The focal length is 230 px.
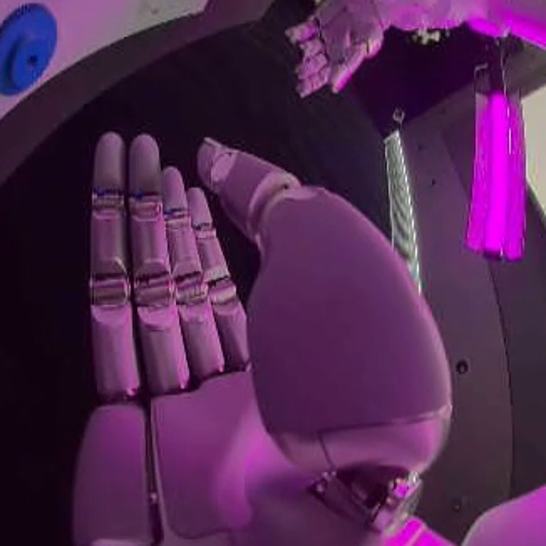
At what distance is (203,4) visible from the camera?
252mm

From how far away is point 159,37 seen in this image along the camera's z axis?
0.24 m

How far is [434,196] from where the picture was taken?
1.66 meters

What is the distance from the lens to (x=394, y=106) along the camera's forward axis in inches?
83.68

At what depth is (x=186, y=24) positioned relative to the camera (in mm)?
274

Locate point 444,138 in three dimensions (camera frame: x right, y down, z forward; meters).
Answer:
(1.813, -1.058, 1.765)

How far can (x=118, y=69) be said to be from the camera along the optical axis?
8.39 inches

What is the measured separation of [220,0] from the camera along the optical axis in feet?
0.96

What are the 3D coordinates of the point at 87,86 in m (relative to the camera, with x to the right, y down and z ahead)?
(-0.233, -0.179, 0.180)

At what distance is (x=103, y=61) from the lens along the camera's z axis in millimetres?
174

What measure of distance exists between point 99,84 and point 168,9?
12.6 cm

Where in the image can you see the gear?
(20,49)
